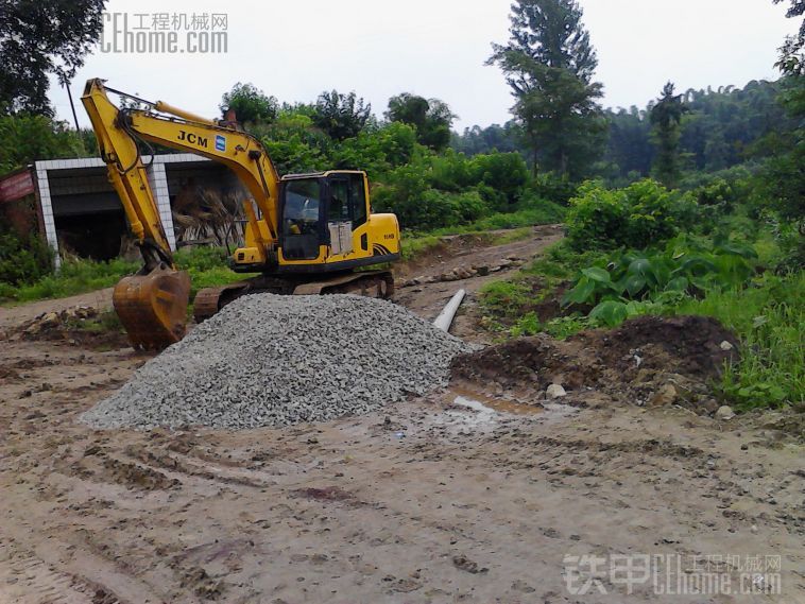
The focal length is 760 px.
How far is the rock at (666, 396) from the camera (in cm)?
621.9
